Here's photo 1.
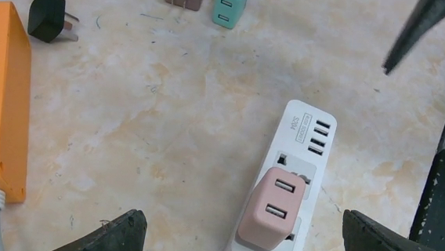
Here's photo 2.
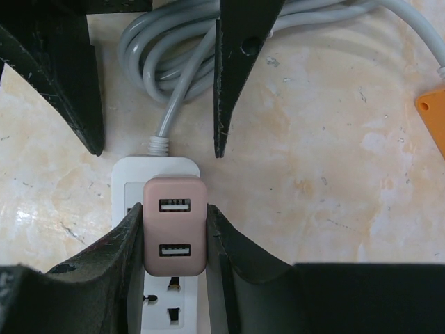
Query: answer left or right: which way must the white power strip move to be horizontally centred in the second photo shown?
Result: Right
